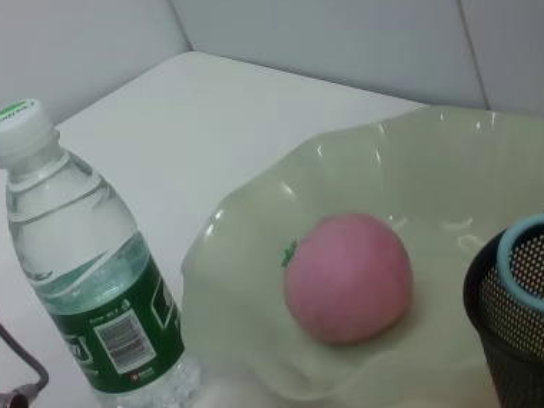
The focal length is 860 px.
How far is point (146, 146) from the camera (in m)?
0.761
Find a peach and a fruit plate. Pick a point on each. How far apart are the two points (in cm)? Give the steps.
Peach: pixel (347, 278), depth ≈ 41.9 cm
Fruit plate: pixel (530, 161), depth ≈ 46.1 cm
Offset in the image plane ≈ 11.8 cm
Depth offset = 46.1 - 41.9 = 4.2 cm
Distance = √(offset in the image plane² + depth offset²) = √(11.8² + 4.2²) = 12.5 cm
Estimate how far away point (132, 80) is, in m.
0.923
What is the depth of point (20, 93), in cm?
87.9
